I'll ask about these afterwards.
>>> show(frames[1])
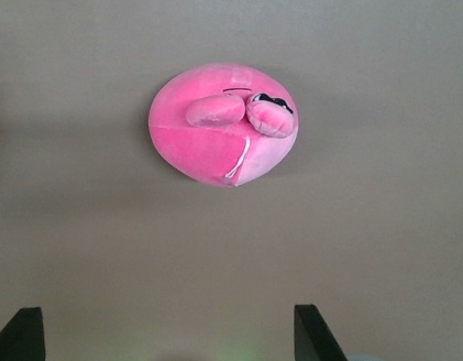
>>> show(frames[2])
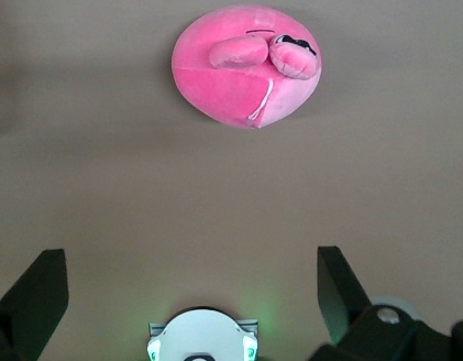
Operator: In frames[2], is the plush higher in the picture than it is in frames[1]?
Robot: yes
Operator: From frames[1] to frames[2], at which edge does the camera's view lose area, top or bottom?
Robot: top
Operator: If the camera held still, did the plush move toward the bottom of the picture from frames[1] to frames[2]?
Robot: no
